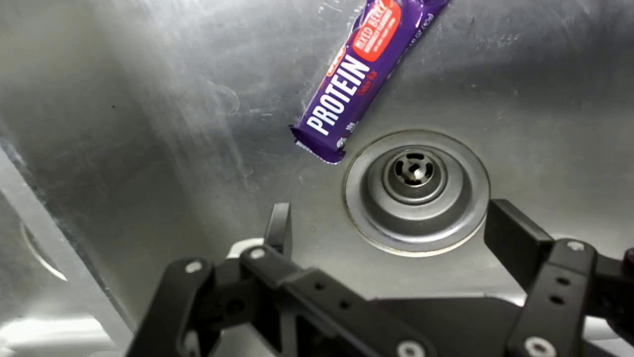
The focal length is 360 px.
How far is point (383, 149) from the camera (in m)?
0.28
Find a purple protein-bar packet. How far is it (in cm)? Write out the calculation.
Position in the image: (393, 21)
Edge pixels: (339, 49), (385, 80)
Span in pixels = sqrt((385 - 339)**2 + (80 - 49)**2) = 55 px
Real span ~ 3.5 cm
Depth = focal length * real span / span in pixels = 360 * 3.5 / 55 = 22.9 cm
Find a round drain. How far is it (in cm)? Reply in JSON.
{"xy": [417, 179], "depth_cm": 31.5}
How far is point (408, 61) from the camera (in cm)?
24.2
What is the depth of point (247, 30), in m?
0.25
